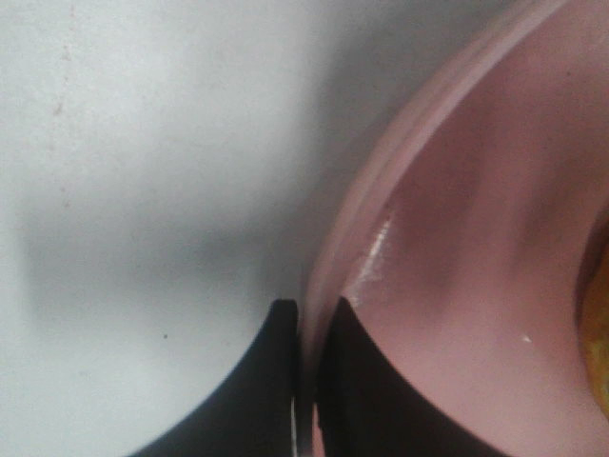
The surface at (246, 247) appears at a camera distance of 5 inches.
The depth of the surface at (292, 304) is 4 inches.
From the viewpoint of this photo, the surface at (536, 336) is 6 inches away.
The surface at (515, 232) lies at roughly 5 inches from the camera.
